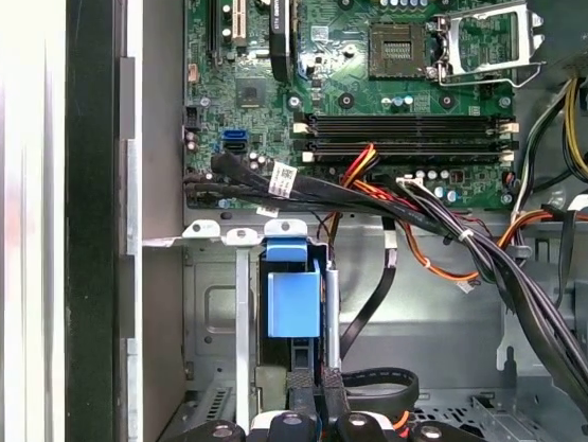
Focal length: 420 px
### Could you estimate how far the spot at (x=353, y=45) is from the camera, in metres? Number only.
0.312

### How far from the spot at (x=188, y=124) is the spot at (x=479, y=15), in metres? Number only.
0.225

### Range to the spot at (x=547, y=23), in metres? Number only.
0.282

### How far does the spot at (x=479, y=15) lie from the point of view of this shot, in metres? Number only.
0.303

